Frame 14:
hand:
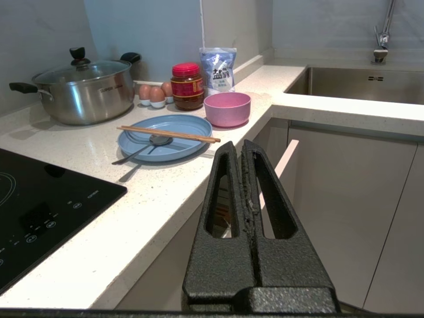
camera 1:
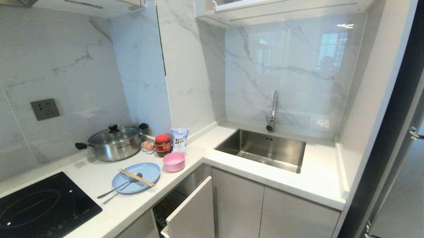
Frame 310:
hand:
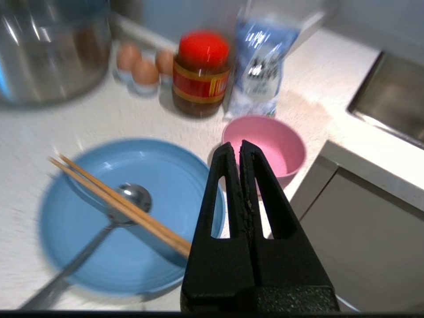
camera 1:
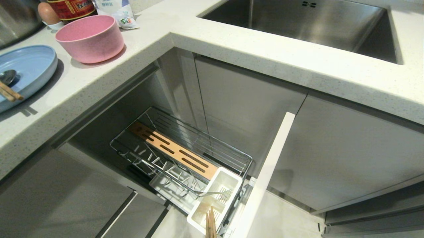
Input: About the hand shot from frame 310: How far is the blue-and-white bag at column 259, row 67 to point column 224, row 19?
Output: around 8.9 cm
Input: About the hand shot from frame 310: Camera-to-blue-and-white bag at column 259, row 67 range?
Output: around 43.3 cm
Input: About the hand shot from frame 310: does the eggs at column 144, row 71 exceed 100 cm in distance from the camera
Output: nope
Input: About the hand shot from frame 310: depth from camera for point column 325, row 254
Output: around 68.9 cm
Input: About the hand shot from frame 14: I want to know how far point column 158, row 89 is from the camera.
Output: around 82.5 cm
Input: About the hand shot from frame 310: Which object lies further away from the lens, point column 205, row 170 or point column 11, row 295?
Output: point column 205, row 170
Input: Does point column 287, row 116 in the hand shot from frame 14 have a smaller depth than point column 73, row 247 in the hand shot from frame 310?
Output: nope
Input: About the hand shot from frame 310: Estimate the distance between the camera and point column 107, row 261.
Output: around 28.4 cm
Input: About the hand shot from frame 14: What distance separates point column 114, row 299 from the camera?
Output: around 33.8 cm
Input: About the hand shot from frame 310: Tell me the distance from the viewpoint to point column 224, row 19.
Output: around 42.9 cm
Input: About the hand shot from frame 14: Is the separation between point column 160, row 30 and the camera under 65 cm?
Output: nope
